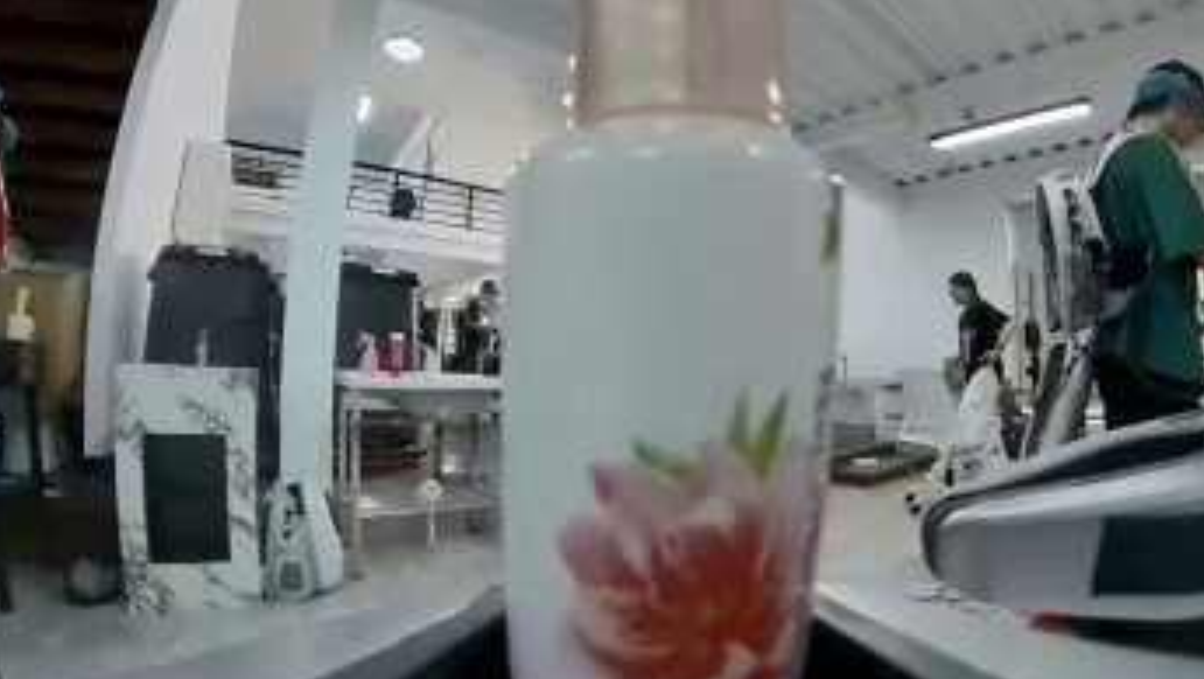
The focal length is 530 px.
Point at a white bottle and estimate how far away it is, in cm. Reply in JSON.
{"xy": [663, 519], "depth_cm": 5.9}
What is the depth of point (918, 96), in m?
3.490
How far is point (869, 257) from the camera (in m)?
5.412
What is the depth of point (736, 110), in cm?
6.1
